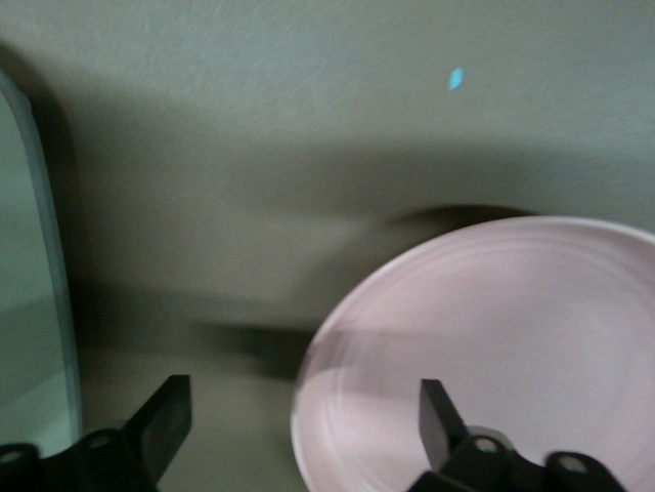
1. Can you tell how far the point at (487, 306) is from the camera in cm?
roughly 17.9 centimeters
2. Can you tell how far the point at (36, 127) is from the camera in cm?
roughly 16.9 centimeters
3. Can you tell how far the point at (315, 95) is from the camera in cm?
roughly 15.9 centimeters
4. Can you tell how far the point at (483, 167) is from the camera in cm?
roughly 16.3 centimeters
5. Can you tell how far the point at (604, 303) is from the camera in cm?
roughly 17.4 centimeters
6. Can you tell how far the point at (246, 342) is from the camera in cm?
roughly 19.5 centimeters
